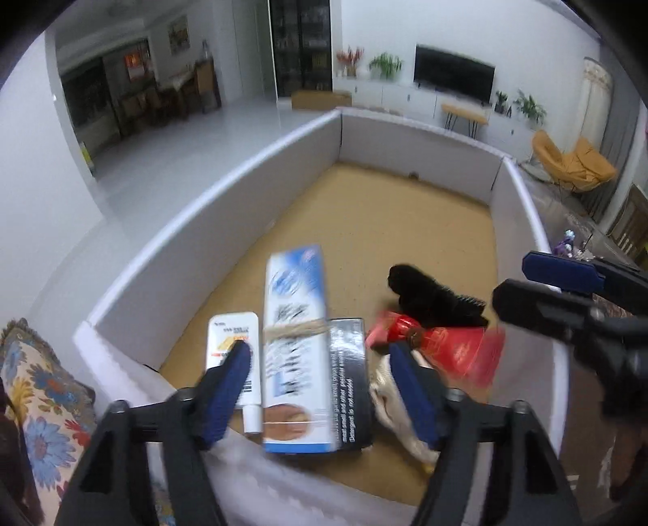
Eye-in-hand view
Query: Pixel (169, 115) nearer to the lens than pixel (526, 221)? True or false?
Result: False.
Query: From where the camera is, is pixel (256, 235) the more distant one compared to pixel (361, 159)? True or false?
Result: False.
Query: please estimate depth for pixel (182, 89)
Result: About 233.3 cm from the camera.
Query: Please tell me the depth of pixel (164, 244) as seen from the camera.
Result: I'd say 16.1 cm.
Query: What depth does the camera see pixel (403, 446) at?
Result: Around 13.9 cm.
